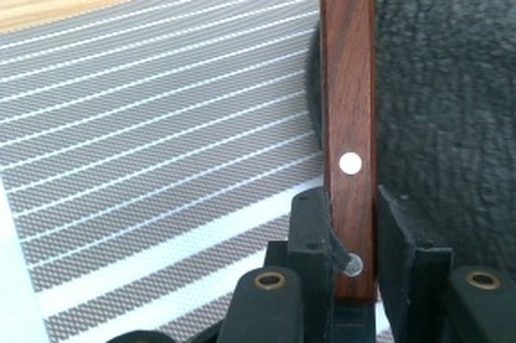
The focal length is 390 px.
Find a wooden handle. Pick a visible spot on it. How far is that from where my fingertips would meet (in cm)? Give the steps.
Where the fingertips would meet: at (347, 222), depth ≈ 11.2 cm
Wooden handle: at (347, 96), depth ≈ 10.5 cm
Ahead = object depth − fingertip depth = 10.5 − 11.2 = -0.7 cm
Right of the fingertips ≈ -0.1 cm
Down from the fingertips ≈ -3.4 cm
Straight-line distance = √(ahead² + right² + down²) = √((-0.7)² + (-0.1)² + (-3.4)²) = 3.5 cm
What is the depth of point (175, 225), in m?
0.178
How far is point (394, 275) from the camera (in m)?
0.084
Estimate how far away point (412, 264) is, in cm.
7.4
